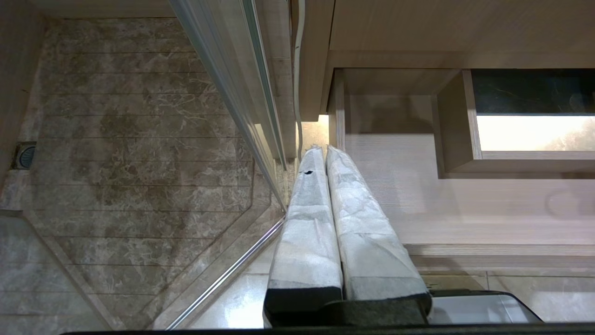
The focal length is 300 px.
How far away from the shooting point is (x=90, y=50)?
1032mm

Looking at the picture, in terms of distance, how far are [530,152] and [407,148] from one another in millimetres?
225

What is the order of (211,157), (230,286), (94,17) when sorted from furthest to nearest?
(94,17) > (211,157) > (230,286)

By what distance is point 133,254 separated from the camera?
84.3 centimetres

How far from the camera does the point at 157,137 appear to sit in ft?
3.102

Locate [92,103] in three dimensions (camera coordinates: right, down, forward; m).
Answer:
(-0.657, -0.216, 0.981)

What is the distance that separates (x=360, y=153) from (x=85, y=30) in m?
1.048

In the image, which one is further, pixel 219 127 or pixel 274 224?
pixel 219 127

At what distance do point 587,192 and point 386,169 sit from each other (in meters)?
0.448

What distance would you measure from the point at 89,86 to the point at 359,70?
90.8 cm

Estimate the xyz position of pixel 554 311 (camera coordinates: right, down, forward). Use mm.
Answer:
(720, 391, 826)

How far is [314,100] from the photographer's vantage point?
2.099 ft

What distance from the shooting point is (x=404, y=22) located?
0.422m

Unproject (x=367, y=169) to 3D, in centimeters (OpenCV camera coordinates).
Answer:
(16.3, -0.3, 67.4)

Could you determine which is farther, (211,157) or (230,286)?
(211,157)

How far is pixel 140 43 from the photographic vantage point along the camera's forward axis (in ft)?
3.380

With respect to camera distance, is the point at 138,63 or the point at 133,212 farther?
the point at 138,63

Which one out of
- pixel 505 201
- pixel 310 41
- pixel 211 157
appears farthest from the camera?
pixel 211 157

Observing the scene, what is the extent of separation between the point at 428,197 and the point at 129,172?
2.735 feet

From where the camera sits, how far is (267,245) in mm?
870

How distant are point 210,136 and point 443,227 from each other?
2.286 ft

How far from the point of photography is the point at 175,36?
1033 mm

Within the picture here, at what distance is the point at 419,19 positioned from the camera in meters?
0.417
